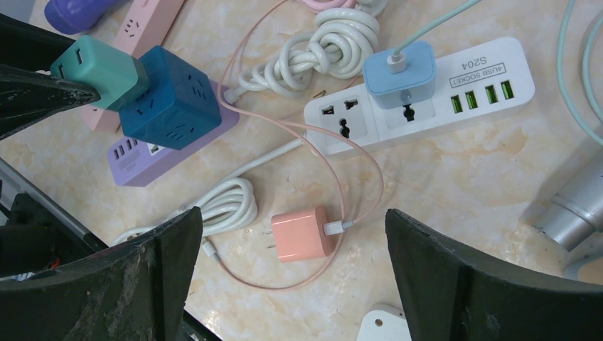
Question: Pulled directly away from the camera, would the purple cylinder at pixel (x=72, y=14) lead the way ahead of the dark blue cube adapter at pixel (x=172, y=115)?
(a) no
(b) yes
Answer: b

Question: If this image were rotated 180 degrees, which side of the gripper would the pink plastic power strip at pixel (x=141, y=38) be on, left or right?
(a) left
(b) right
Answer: b

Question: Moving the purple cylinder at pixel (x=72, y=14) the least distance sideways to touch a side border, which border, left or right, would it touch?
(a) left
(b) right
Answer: a

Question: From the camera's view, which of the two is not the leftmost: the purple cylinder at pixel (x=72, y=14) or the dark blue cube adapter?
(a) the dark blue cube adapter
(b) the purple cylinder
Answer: a

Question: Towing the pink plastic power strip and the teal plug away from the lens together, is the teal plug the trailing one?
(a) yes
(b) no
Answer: a

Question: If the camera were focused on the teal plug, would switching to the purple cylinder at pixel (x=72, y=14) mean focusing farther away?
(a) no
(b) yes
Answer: b

